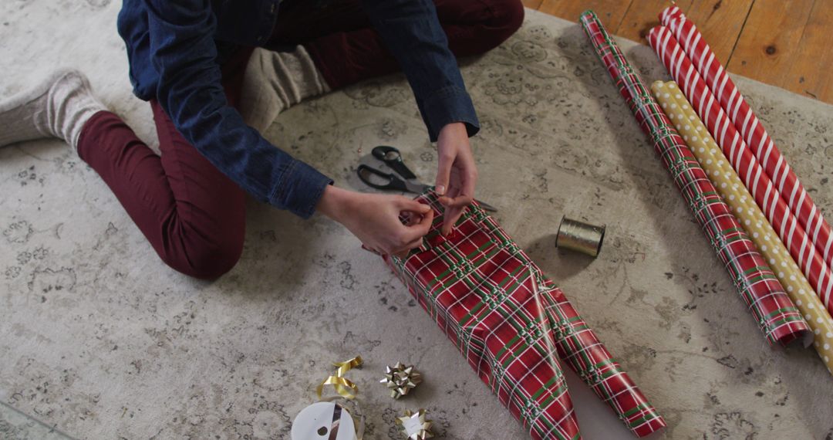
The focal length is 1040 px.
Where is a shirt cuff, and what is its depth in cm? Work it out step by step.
Pixel: (299, 189)
Edge pixels: (280, 208), (319, 171)
Size in pixels = √((319 - 280)² + (208 - 171)²) = 54 px
Real size ≈ 7.0 cm
Distance = focal length × real size / size in pixels = 1040 × 7.0 / 54 = 134.8 cm
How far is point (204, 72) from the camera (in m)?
1.379
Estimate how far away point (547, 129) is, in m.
1.700
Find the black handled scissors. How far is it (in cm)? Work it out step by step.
Pixel: (394, 180)
Edge pixels: (359, 165), (496, 210)
Size in pixels = √((496 - 359)² + (210 - 165)²) = 144 px
Real size ≈ 22.6 cm
Distance = focal length × real size / size in pixels = 1040 × 22.6 / 144 = 163.2 cm
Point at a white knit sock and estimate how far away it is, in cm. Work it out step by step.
Pixel: (278, 84)
Edge pixels: (240, 111), (311, 60)
Size in pixels = √((311 - 240)² + (111 - 60)²) = 87 px
Real size ≈ 14.3 cm
Distance = focal length × real size / size in pixels = 1040 × 14.3 / 87 = 170.9 cm
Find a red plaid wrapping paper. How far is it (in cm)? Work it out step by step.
Pixel: (703, 198)
Edge pixels: (583, 13), (793, 338)
Size in pixels = √((793 - 583)² + (338 - 13)²) = 387 px
Real size ≈ 57.6 cm
Distance = focal length × real size / size in pixels = 1040 × 57.6 / 387 = 154.8 cm
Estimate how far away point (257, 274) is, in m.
1.575
